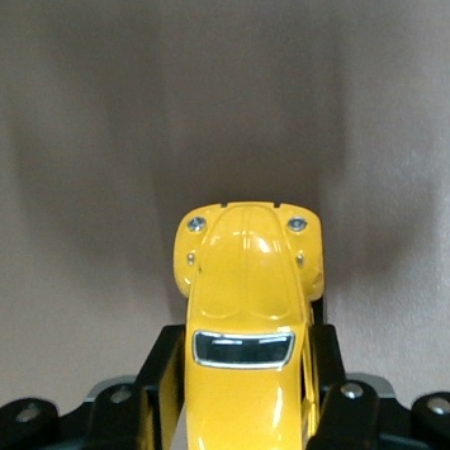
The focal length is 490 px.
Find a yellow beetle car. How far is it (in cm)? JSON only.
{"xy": [249, 256], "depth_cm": 13.3}
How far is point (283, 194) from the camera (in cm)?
16.2
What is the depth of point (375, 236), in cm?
16.1
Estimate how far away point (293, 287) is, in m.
0.132
